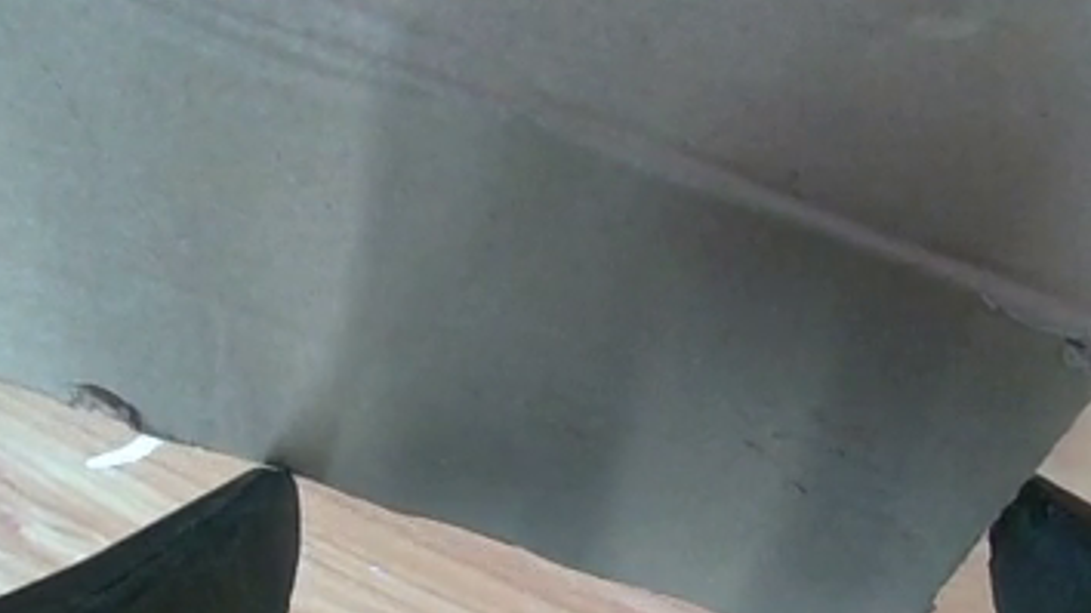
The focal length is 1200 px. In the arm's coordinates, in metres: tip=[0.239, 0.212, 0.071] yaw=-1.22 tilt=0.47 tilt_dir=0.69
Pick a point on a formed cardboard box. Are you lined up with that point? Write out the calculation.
Formed cardboard box: pixel (580, 78)
Going straight down, the gripper lands at: (599, 498)
Error right in the picture: about 0.002 m
Error up in the picture: about 0.054 m
Picture right, in the arm's axes = (cos(yaw), sin(yaw)) = (cos(-1.22), sin(-1.22)) = (0.344, -0.939)
Picture up, in the arm's axes = (-sin(yaw), cos(yaw)) = (0.939, 0.344)
Move = error right * picture right + error up * picture up = 0.002 * (0.344, -0.939) + 0.054 * (0.939, 0.344) = (0.051, 0.017) m
Target = tip + move = (0.239, 0.212) + (0.051, 0.017) = (0.290, 0.229) m
Distance to move = sqrt(0.051^2 + 0.017^2) = 0.054 m
Lined up (within 0.02 m)? 0.054 >= 0.02, so no
